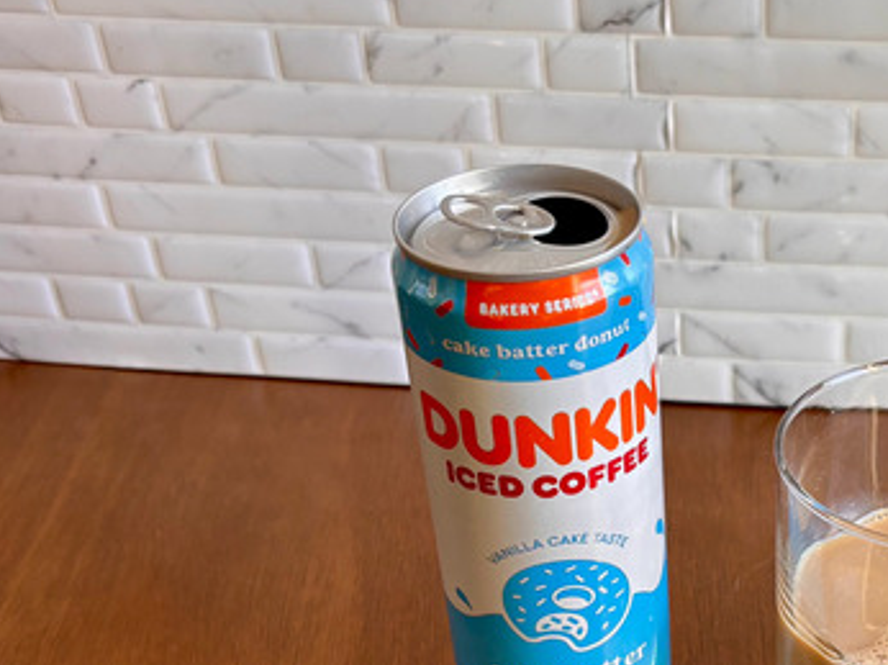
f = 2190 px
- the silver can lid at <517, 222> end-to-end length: 5.8 centimeters
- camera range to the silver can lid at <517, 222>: 50.7 centimeters
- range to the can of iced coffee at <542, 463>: 51.2 centimeters
